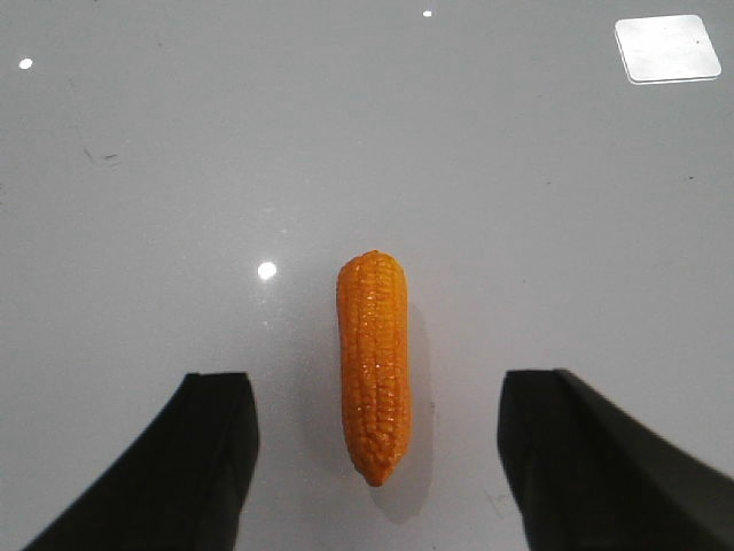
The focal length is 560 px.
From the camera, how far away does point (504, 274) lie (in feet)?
1.26

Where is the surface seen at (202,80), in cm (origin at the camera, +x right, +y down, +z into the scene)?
(-14.3, -16.1, 50.5)

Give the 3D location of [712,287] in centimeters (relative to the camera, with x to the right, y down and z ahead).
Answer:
(22.4, 1.6, 36.5)

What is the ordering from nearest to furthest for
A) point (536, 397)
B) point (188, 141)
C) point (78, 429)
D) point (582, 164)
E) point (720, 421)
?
point (536, 397) → point (720, 421) → point (78, 429) → point (582, 164) → point (188, 141)

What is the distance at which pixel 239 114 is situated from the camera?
481 mm

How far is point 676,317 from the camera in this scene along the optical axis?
35.7 cm

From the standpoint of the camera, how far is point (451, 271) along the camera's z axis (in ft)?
1.27

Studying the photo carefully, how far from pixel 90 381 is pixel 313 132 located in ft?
0.81

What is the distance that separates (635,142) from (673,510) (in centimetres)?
41.1

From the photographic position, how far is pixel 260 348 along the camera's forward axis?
0.37 metres

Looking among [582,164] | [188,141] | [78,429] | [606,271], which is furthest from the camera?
[188,141]

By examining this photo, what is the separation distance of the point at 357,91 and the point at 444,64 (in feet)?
0.26

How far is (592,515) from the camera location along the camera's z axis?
0.258 feet

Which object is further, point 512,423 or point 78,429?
point 78,429

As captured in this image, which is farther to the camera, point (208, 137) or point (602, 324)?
point (208, 137)

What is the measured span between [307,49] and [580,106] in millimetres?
241

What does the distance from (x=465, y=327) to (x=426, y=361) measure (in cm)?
3.4

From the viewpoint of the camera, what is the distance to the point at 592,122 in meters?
0.44

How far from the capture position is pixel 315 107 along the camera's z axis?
476 mm

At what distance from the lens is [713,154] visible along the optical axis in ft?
1.36

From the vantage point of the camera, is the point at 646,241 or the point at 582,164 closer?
the point at 646,241

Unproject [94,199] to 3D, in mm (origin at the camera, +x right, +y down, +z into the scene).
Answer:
(-211, -50, 448)

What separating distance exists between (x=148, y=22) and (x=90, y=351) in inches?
13.40
